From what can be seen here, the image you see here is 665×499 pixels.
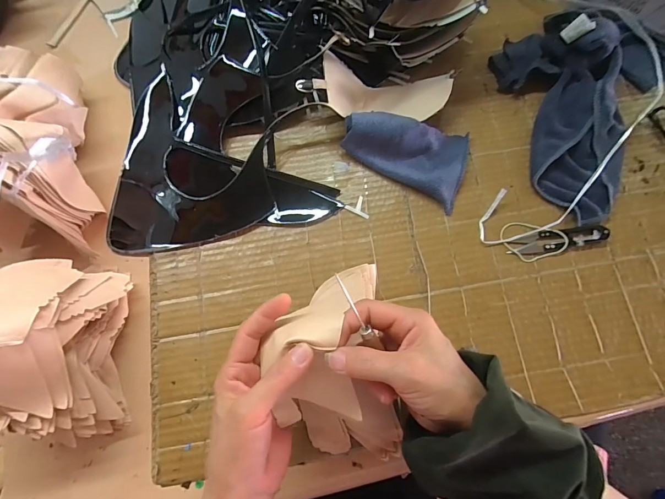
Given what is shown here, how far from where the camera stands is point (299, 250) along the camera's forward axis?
38.5cm

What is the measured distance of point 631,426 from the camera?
1056 mm

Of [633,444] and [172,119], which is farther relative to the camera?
[633,444]

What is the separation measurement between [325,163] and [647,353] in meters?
0.384

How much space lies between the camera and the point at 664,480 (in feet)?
3.438

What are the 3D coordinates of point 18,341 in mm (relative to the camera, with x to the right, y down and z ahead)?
(-235, 69, 263)

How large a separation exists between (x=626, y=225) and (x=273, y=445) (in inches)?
16.62

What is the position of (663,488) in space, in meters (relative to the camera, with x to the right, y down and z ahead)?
(0.984, 0.709, 1.044)

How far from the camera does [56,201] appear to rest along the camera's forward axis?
1.134ft

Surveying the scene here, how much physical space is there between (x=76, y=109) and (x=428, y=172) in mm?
407

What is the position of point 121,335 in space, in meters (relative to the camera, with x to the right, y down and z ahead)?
(-0.220, 0.090, 0.368)

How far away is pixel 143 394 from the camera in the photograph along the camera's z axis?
350 mm

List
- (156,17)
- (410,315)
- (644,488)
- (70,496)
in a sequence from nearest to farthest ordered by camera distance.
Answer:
(410,315)
(70,496)
(156,17)
(644,488)

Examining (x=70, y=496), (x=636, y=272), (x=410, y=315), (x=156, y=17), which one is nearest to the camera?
(x=410, y=315)

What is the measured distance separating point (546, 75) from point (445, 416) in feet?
1.322

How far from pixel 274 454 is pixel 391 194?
27.9 cm

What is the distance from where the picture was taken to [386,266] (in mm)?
377

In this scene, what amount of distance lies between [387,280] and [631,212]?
281mm

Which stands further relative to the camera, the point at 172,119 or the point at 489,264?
the point at 172,119

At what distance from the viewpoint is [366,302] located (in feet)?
0.879

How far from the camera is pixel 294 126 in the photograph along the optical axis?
1.408 feet

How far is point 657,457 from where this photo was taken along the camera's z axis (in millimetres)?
1053
